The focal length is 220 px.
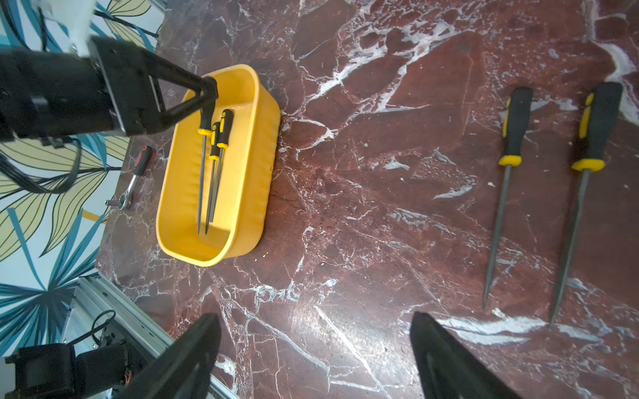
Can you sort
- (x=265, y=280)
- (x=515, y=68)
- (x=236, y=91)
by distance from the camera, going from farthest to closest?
(x=236, y=91) > (x=265, y=280) > (x=515, y=68)

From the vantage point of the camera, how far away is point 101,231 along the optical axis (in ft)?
1.969

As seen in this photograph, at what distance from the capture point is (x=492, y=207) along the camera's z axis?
0.197 metres

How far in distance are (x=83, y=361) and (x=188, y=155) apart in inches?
13.53

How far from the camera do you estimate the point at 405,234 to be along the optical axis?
227 millimetres

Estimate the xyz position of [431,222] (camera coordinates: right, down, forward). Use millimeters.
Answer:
(114, 23, 218)

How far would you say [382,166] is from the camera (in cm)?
25.0

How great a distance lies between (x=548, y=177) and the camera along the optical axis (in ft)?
0.602

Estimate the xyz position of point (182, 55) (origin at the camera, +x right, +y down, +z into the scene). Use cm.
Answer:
(-30.1, -30.2, 51.1)

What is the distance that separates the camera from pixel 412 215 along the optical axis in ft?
0.746

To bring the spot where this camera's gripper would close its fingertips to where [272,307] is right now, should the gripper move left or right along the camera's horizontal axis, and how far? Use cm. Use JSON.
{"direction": "left", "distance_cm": 5.5}

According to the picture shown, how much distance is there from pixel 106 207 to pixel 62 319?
274 millimetres

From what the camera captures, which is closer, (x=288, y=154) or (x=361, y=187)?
(x=361, y=187)

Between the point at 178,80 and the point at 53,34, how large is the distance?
550 mm

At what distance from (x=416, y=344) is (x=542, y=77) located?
244mm

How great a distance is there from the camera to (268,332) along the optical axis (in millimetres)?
284

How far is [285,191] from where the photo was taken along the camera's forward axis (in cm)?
30.7

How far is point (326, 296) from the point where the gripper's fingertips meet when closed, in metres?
0.170

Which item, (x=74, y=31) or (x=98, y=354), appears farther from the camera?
(x=98, y=354)

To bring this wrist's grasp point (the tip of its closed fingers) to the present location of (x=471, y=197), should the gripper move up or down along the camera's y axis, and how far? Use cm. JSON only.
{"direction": "up", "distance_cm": 5.0}

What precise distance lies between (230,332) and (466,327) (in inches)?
11.26

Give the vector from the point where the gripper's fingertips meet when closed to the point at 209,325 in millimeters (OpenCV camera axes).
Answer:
(-42, -3, -7)

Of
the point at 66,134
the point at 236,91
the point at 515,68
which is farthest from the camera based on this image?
the point at 236,91

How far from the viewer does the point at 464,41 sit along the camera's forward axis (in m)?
0.230

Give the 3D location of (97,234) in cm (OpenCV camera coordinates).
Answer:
(-57.5, 9.3, 59.2)

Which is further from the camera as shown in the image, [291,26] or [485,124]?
[291,26]

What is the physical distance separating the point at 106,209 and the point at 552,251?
2.822ft
